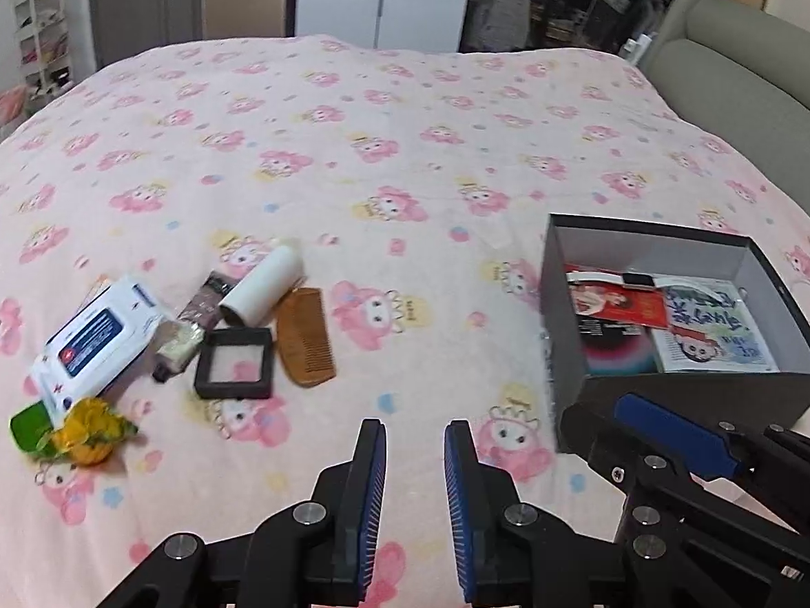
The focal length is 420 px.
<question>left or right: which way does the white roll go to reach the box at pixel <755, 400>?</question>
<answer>Right.</answer>
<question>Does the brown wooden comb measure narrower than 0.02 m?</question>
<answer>No.</answer>
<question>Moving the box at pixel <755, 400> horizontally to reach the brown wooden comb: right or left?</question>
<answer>Left.</answer>
